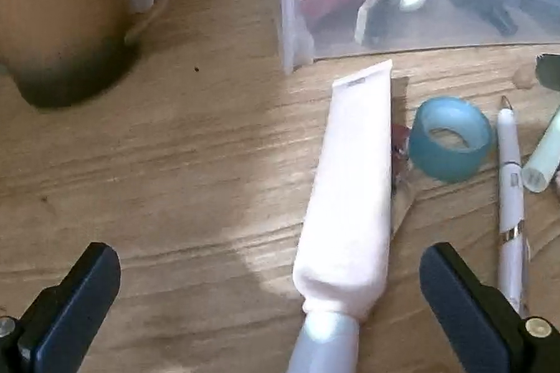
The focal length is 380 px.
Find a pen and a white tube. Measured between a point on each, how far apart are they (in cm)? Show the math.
Pen: at (511, 185), depth ~ 14.4 cm
White tube: at (341, 259), depth ~ 12.3 cm
Gap across the image ~ 8.5 cm
Depth gap = 14.4 - 12.3 = 2.1 cm
Total distance = sqrt(gap across the image**2 + depth gap**2) = sqrt(8.5**2 + 2.1**2) = 8.8 cm
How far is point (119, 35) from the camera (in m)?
0.21
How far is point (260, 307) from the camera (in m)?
0.13
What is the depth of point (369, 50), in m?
0.22
